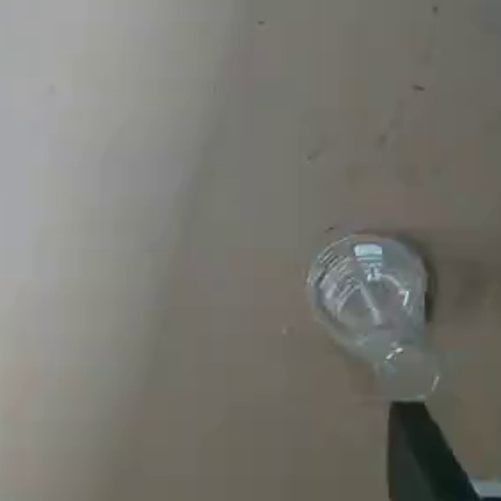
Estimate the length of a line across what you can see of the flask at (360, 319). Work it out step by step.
True size ≈ 7.8 cm
Endpoints: (322, 323), (428, 314)
Apparent size = √((428 − 322)² + (323 − 314)²) = 106 px
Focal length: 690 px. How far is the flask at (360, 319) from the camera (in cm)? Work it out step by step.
Depth = focal length × true size / apparent size = 690 × 7.8 / 106 = 50.8 cm
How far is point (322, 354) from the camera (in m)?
0.516
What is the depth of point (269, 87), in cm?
49.1
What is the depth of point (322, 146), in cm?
49.5
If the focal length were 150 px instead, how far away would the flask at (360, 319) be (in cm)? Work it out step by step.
Depth = focal length × true size / apparent size = 150 × 7.8 / 106 = 11.0 cm
